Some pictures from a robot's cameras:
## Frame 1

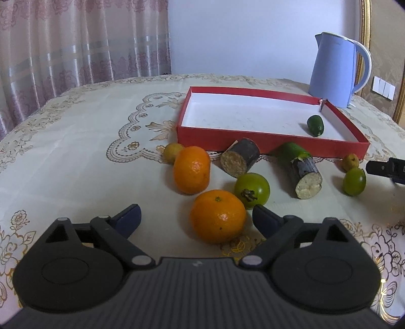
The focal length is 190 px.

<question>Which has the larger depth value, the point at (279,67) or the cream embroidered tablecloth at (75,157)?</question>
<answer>point at (279,67)</answer>
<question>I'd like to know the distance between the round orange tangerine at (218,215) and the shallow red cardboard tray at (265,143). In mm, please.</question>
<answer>131</answer>
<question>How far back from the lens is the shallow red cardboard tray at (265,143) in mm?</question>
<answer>222</answer>
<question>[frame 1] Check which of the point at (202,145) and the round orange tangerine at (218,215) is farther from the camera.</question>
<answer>point at (202,145)</answer>
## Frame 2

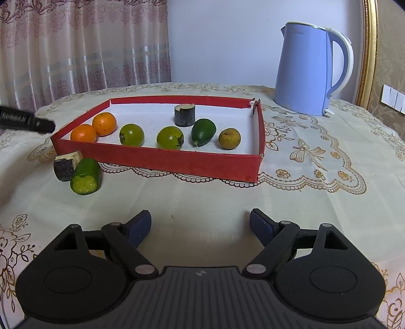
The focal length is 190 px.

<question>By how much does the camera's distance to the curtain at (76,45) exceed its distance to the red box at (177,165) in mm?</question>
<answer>484</answer>
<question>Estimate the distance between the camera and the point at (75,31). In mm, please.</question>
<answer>628</answer>
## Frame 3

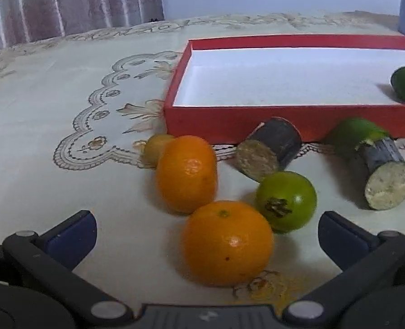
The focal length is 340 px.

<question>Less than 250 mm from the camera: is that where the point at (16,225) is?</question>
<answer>yes</answer>
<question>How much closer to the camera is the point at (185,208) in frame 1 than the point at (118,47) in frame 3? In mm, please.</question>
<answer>346</answer>
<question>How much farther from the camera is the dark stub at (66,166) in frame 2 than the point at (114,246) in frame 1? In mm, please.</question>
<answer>118</answer>
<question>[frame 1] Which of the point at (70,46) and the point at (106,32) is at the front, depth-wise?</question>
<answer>point at (70,46)</answer>
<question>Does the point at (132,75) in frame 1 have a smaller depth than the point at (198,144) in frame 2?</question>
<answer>no</answer>
